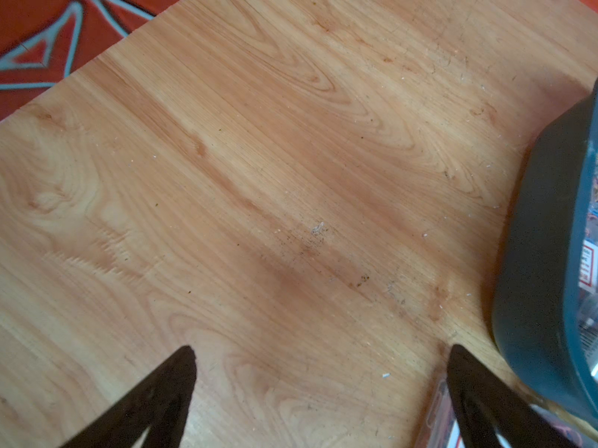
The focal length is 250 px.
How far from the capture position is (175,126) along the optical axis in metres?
0.204

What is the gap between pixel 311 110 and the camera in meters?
0.216

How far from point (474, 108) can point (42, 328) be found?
1.213ft

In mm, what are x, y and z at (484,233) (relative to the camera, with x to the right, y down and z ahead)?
(155, 7, 198)

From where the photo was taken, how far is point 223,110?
21.0 centimetres

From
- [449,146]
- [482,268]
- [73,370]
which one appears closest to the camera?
[73,370]

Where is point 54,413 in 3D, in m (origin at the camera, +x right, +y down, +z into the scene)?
(-0.136, 0.099, 0.156)

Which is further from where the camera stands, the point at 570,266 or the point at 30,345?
the point at 30,345

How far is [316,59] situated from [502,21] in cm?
23.3

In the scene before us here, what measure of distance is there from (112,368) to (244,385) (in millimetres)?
78

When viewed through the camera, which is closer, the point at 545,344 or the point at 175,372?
the point at 175,372

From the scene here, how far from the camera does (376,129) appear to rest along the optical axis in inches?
8.48

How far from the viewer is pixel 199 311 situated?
0.565ft

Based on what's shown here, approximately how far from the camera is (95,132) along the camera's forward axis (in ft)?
0.654

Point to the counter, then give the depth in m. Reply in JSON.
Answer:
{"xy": [229, 186], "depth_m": 0.195}

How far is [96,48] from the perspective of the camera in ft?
0.856

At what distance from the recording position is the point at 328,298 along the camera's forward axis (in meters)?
0.178

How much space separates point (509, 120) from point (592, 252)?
0.132 m
